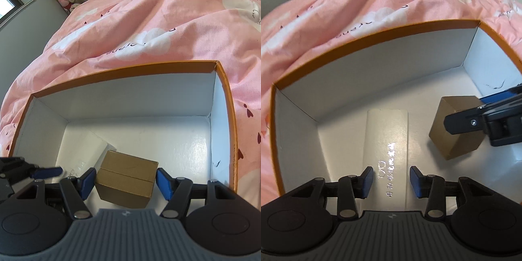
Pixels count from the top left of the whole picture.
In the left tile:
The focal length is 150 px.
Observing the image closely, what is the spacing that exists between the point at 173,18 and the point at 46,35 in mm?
1637

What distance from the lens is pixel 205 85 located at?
15.5 cm

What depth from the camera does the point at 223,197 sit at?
0.230ft

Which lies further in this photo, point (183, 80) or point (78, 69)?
point (78, 69)

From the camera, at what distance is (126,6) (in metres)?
0.293

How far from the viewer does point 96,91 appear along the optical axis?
20.8 cm

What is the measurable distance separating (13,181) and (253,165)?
1.055 ft

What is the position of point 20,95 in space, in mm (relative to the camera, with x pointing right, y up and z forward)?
(-355, 118, 384)

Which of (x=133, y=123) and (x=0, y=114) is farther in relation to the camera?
(x=0, y=114)

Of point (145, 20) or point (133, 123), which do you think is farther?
point (145, 20)

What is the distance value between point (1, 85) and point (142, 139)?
1.399 meters

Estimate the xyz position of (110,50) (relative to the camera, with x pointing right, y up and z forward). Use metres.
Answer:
(-0.049, 0.200, 0.332)

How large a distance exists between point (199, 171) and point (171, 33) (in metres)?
0.245

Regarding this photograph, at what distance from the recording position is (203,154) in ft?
0.643

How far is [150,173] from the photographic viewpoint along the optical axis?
0.416ft

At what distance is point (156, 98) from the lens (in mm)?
201

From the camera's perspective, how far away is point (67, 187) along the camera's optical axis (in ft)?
0.256
